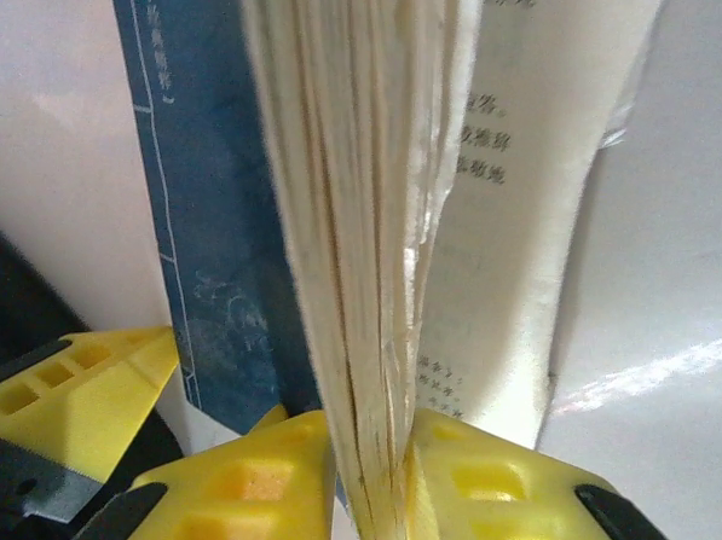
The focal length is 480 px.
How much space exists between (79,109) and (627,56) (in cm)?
17.1

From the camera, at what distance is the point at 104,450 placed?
0.565 feet

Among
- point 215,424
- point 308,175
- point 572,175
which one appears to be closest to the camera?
point 308,175

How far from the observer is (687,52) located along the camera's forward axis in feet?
0.245

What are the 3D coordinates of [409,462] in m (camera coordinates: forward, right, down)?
(0.078, 0.008, 0.032)

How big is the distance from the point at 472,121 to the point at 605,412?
7.2 centimetres

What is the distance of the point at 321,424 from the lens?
0.082 meters

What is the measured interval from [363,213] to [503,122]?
0.130ft

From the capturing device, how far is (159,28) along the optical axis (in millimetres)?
116

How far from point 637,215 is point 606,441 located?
0.056 metres

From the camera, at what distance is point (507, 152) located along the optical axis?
0.308ft

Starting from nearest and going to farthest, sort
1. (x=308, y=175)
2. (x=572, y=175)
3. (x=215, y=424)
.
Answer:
(x=308, y=175) < (x=572, y=175) < (x=215, y=424)

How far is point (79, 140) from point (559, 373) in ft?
0.590

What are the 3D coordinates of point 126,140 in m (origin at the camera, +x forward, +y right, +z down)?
(0.160, -0.080, -0.044)

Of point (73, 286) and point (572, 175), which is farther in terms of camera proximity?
point (73, 286)

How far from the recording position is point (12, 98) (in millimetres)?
188

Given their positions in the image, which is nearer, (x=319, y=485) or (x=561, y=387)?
(x=319, y=485)

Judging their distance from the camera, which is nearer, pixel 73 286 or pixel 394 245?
pixel 394 245

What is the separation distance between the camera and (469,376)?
0.121 meters

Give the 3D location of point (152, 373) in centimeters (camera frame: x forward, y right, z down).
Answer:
(17.8, -7.8, 3.9)

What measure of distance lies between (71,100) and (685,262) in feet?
0.627

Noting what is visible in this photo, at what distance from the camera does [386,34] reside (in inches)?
2.61

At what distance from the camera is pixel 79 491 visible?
0.168 metres
